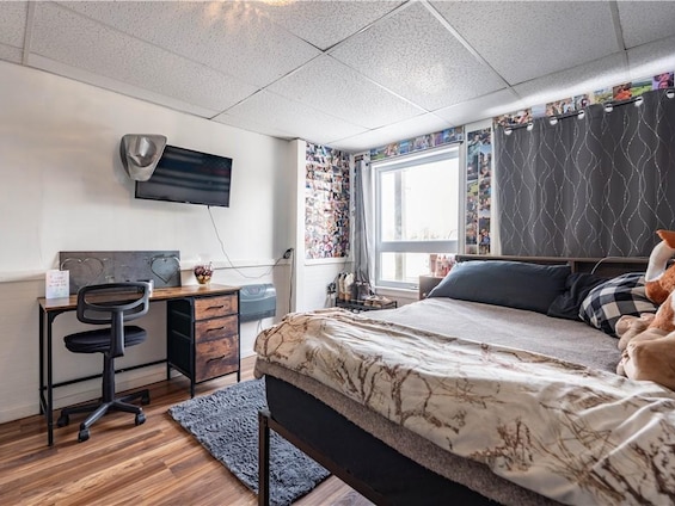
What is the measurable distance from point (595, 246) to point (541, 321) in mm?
1062

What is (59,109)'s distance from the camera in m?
2.32

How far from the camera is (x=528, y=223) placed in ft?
8.84

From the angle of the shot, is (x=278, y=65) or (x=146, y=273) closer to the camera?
(x=278, y=65)

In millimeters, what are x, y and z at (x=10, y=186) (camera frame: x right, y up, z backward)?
(-2124, 431, -2160)

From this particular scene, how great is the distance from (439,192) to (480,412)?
10.1 feet

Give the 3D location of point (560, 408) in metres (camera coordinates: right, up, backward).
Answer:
(0.43, -0.30, -0.62)

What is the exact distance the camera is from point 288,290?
368cm

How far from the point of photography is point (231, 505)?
1.45 m

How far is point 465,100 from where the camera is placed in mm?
2592

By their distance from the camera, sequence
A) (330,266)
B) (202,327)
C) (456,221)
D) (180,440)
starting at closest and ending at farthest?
(180,440) → (202,327) → (456,221) → (330,266)

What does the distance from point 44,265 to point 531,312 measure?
324cm

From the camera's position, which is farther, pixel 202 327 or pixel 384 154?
pixel 384 154

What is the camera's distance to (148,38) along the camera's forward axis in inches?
72.7

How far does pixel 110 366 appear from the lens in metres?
2.14

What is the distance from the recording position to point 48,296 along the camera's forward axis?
2.15 metres

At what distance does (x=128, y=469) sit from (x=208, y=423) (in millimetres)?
473

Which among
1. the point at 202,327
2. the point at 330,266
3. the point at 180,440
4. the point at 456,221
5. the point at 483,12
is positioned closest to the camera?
the point at 483,12

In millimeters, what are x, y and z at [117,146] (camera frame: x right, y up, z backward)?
(-1703, 829, -2561)

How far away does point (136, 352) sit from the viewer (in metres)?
2.67

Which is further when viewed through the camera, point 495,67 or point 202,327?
point 202,327

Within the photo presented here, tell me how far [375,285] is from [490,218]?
1.57 metres

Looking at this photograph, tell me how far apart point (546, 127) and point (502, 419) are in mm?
2712
